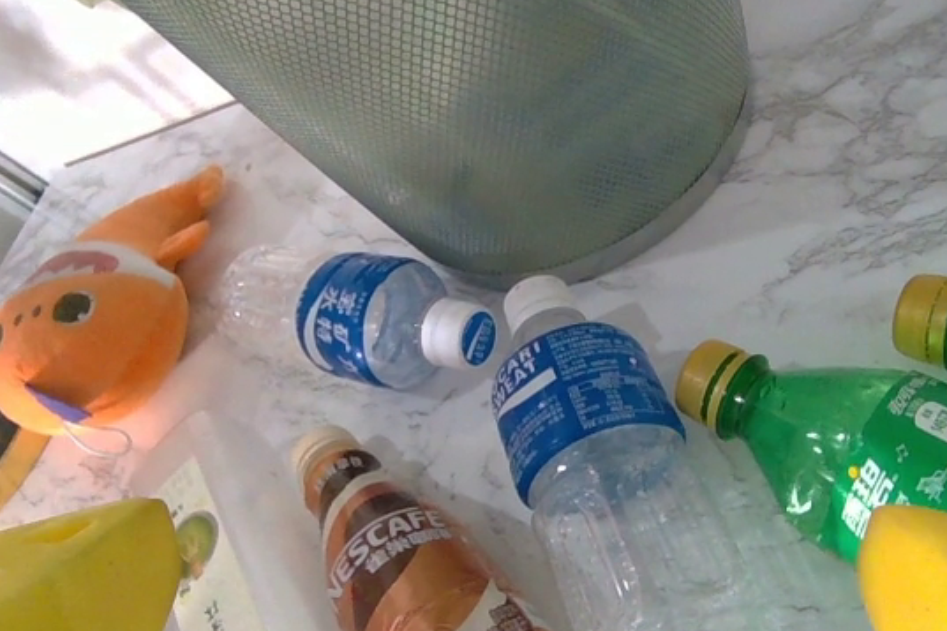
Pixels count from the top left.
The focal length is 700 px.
Vertical direction of the green bottle at (x=845, y=441) from the blue-labelled bottle at (x=376, y=319) in the frame: down
Compared with the green bottle at (x=845, y=441), the blue-labelled bottle at (x=376, y=319) sits to the left in the photo.
The side of the image the blue-labelled bottle at (x=376, y=319) must move toward to reach the orange plush toy is the left.
